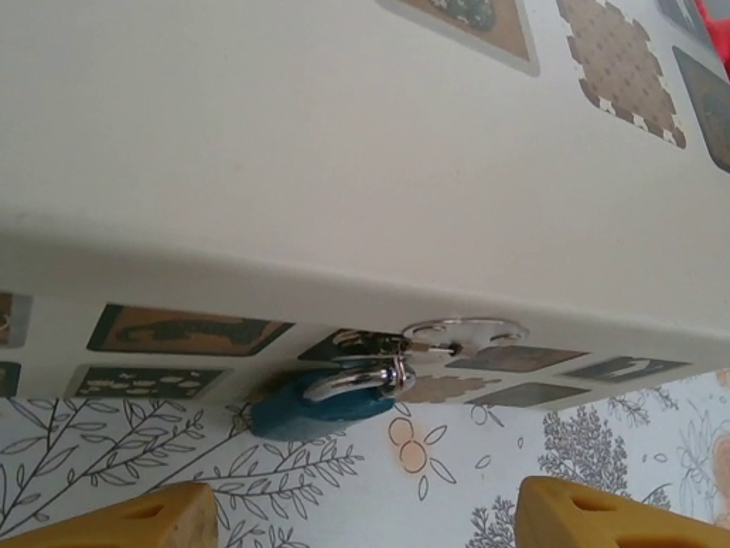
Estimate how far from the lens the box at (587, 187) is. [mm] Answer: Approximately 100mm
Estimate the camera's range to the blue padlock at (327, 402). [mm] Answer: Approximately 111mm
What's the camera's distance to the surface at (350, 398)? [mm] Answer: Approximately 110mm
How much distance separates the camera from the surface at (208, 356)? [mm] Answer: Approximately 97mm
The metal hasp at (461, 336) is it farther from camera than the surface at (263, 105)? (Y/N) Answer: Y
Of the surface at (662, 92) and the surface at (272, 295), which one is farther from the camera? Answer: The surface at (662, 92)
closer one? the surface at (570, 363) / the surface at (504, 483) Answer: The surface at (570, 363)
